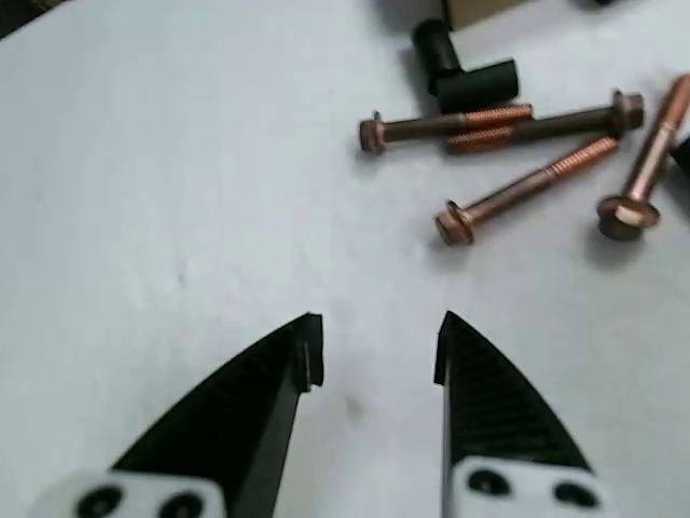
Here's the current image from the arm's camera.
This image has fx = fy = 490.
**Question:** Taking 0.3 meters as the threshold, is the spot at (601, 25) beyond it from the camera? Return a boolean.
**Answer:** False

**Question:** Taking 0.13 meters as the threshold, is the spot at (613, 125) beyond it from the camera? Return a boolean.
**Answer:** True

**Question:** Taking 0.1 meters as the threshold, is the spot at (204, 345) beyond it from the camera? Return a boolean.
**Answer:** True

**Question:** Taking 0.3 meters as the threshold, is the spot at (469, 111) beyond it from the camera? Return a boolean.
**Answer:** False

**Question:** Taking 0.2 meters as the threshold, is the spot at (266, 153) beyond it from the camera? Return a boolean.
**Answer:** True

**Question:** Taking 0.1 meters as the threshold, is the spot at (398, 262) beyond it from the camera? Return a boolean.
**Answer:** True

